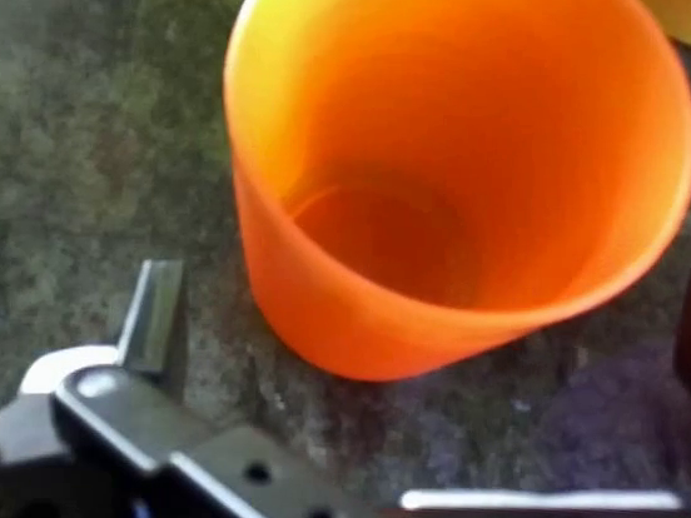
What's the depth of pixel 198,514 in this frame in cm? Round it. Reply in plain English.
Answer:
Approximately 9cm.
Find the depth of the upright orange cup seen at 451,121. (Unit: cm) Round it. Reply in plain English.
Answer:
Estimated at 20cm.
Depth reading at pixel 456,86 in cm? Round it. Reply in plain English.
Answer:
Roughly 19cm.
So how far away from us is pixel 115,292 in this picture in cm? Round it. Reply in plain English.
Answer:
21cm, roughly.
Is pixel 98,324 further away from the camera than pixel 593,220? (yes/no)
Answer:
yes
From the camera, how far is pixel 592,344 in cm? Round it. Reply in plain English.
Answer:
The depth is 23cm.
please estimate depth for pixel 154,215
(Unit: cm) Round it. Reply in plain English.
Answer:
Estimated at 22cm.
